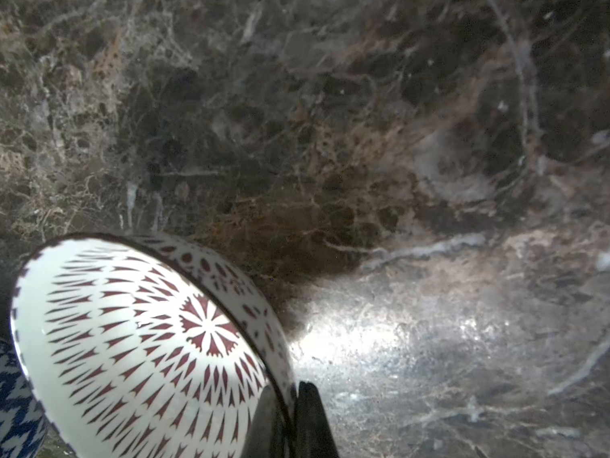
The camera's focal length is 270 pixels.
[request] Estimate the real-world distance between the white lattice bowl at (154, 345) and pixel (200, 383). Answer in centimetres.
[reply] 3.0 cm.
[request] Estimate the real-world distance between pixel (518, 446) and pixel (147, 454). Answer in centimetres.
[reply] 16.9 cm.
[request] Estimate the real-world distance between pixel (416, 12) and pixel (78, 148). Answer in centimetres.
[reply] 16.7 cm.
